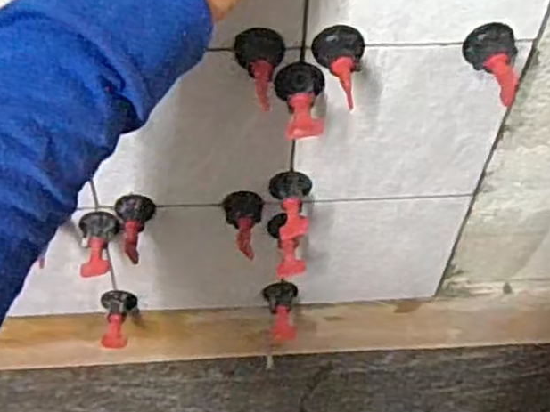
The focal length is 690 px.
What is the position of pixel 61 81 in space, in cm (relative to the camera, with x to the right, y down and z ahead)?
(-7.8, -4.6, 24.8)

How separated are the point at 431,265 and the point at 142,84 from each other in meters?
0.42

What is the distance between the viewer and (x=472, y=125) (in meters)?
0.50

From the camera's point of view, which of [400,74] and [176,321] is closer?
[400,74]

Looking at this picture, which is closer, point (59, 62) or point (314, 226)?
point (59, 62)

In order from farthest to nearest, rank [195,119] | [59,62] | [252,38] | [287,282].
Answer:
[287,282] > [195,119] > [252,38] > [59,62]

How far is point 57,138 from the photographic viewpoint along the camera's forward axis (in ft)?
0.80

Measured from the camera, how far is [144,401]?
835 mm

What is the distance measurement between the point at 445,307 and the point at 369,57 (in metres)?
0.34

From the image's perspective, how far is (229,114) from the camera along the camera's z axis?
47.7 cm

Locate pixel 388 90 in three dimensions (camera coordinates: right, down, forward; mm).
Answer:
(76, -79, 465)

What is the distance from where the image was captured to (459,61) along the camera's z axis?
0.45 meters

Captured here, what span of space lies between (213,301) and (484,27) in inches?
13.26

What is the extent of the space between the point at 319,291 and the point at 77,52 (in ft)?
1.40

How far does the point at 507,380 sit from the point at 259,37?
0.64 metres

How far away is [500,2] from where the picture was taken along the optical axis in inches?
16.58

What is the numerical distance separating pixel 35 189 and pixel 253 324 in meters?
0.45

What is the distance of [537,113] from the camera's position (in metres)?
0.53

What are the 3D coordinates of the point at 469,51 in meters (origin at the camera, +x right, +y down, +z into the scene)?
(0.123, -0.099, 0.439)

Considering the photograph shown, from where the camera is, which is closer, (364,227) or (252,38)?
(252,38)

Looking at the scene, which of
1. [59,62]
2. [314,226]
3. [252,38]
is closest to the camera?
[59,62]

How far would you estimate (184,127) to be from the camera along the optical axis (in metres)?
0.48

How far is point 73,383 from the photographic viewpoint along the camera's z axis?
2.633 ft
